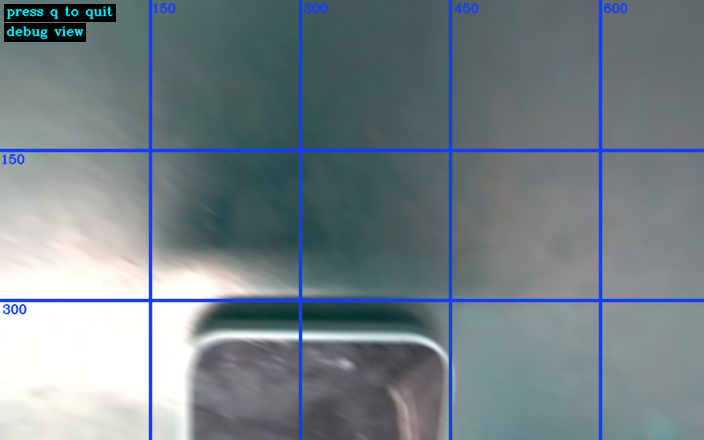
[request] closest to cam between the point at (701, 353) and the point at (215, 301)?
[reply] point at (215, 301)
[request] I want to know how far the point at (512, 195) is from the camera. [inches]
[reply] 5.9
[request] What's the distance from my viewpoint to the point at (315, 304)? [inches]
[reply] 5.8
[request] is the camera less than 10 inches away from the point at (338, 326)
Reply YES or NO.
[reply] YES
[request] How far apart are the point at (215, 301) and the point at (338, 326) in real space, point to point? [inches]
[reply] 1.3
